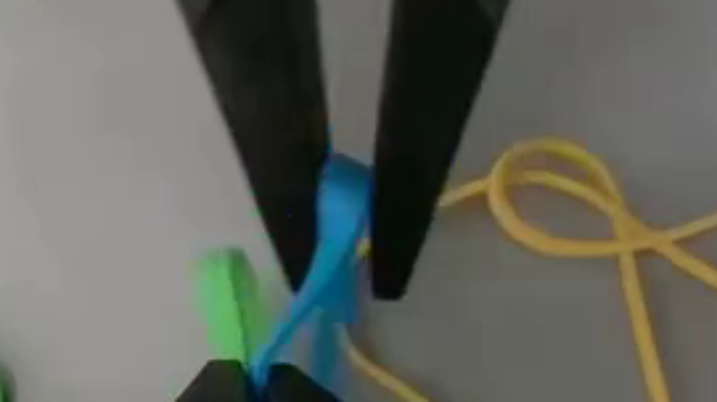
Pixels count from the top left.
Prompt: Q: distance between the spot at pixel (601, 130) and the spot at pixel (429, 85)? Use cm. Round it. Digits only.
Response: 8

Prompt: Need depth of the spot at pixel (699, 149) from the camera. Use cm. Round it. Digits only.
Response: 17

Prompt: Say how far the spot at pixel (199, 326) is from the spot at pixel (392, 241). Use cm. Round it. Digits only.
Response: 6

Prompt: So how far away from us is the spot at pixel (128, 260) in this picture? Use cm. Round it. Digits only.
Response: 16

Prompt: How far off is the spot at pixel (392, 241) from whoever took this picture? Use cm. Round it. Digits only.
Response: 11

